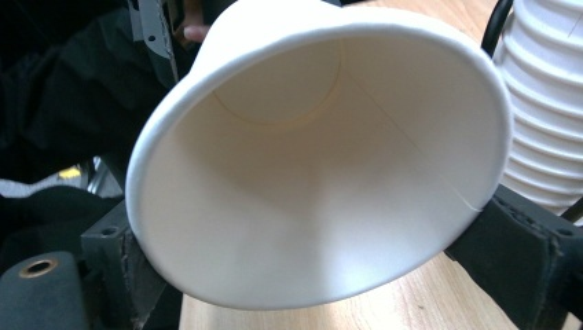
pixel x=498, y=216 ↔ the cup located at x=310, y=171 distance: 5.5 cm
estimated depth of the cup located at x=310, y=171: 10.3 cm
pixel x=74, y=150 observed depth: 31.1 cm
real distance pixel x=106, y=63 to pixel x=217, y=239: 24.9 cm
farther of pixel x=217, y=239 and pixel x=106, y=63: Pixel x=106, y=63
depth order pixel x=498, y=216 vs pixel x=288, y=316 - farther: Pixel x=288, y=316
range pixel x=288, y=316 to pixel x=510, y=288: 14.3 cm
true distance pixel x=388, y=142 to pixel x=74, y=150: 33.9 cm
